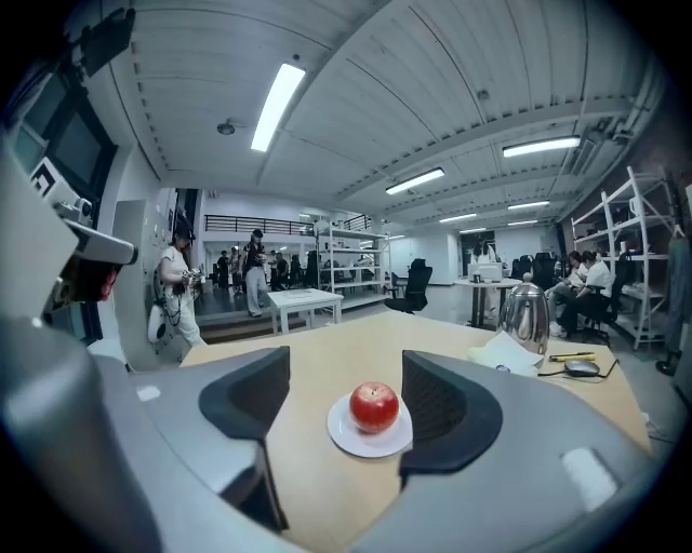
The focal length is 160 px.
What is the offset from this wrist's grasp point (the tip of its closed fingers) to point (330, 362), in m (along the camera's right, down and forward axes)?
(-0.044, 0.212, 0.331)

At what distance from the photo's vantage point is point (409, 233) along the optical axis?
18.153 ft

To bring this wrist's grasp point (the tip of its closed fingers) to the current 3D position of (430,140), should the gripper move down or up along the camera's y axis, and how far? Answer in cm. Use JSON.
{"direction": "up", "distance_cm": 199.5}

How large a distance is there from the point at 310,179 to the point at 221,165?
171.5 centimetres

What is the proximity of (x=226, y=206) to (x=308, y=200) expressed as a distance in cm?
539.4

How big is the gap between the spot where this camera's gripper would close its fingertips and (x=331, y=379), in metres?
0.331

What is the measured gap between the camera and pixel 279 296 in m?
1.532

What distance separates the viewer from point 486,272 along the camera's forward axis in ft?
5.799

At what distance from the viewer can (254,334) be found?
2089mm

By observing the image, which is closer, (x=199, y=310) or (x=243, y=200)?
(x=199, y=310)

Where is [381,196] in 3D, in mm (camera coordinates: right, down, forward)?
(858, -1950, 3956)

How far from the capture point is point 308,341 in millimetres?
572

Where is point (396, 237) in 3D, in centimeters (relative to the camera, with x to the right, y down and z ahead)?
(177.2, -126.0, 577.9)

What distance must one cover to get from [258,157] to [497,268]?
3.879 m

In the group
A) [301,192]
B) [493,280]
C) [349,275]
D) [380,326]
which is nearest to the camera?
[380,326]

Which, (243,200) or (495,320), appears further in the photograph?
(243,200)

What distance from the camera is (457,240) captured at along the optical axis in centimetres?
478.0

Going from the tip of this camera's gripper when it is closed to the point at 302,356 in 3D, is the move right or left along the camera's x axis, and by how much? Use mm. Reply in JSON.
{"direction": "left", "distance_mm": 135}

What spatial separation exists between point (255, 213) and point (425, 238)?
709.7cm

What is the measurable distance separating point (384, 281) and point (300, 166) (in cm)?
336.5

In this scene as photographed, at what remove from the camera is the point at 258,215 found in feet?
21.862

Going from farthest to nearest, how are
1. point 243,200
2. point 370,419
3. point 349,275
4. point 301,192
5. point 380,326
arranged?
point 243,200 → point 349,275 → point 301,192 → point 380,326 → point 370,419

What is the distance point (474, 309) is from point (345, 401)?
95.12 inches

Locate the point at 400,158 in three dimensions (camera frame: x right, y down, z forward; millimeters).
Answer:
(900, -1938, 2397)

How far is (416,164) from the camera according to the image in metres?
2.273

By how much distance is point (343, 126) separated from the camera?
5.659ft

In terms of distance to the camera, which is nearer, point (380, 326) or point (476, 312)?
point (380, 326)
